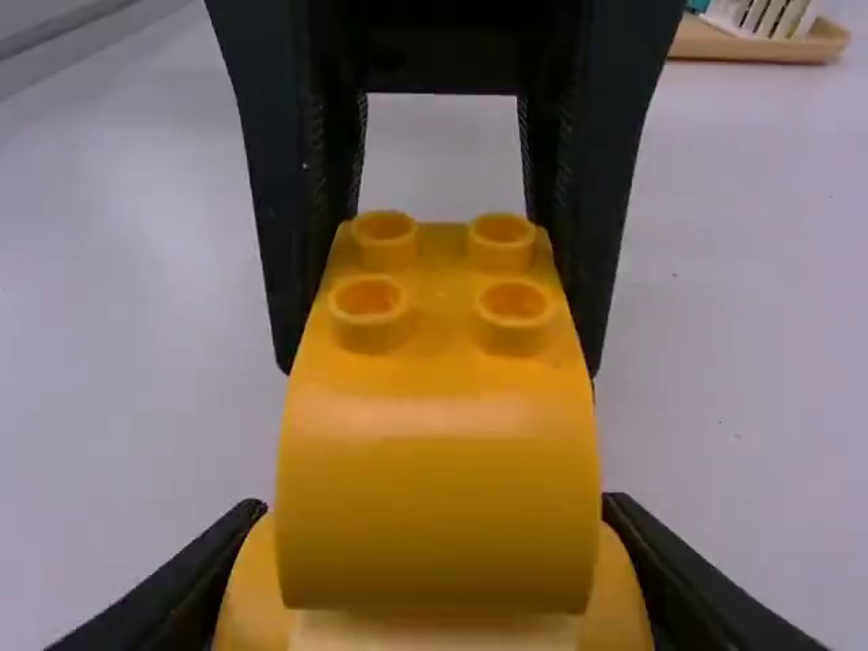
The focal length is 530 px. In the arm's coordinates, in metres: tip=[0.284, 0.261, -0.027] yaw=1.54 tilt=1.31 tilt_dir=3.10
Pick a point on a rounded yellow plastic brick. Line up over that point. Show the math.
Rounded yellow plastic brick: at (434, 468)
Spot straight below the gripper: (439, 526)
Gap right in the image ≈ -0.001 m
Gap up in the image ≈ -0.017 m (measured parallel to the ground, though from here the point appears above the landing spot)
Image right, in the arm's axes = (cos(yaw), sin(yaw)) = (cos(1.54), sin(1.54)) = (0.031, 1.000)
Image up, in the arm's axes = (-sin(yaw), cos(yaw)) = (-1.000, 0.031)
Move = gap right × image right + gap up × image up = -0.001 × (0.031, 1.000) + (-0.017) × (-1.000, 0.031) = (0.017, -0.002) m
Target = tip + move = (0.284, 0.261) + (0.017, -0.002) = (0.301, 0.259) m
Distance to move = √(0.017² + (-0.002)²) = 0.017 m
Already lined up (within 0.02 m)? 0.017 < 0.02, so yes
